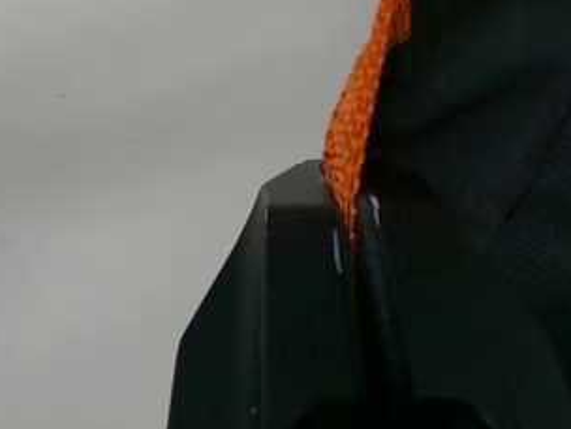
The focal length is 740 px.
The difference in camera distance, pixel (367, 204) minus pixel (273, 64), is -0.06m.
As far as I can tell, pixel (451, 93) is 0.12m from the camera.
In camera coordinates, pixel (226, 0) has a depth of 0.15m.
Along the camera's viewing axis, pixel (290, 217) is 0.07m out.
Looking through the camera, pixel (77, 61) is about 0.14m away.
